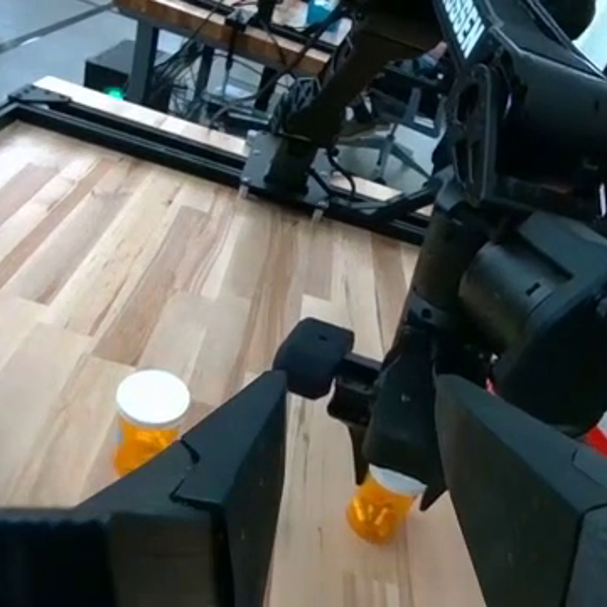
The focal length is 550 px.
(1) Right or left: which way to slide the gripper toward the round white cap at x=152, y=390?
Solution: left
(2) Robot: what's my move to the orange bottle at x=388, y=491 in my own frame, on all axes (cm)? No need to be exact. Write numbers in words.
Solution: four centimetres to the right, eighteen centimetres down, twenty centimetres forward
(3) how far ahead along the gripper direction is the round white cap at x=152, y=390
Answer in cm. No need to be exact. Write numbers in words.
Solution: twenty-one centimetres
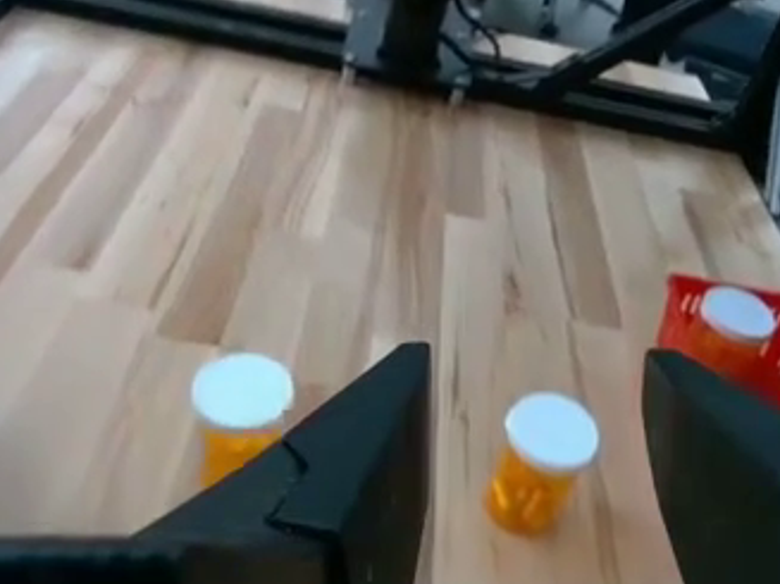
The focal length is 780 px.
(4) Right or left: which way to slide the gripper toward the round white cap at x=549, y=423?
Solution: right
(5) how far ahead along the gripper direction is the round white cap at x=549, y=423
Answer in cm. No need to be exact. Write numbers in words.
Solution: twenty-three centimetres
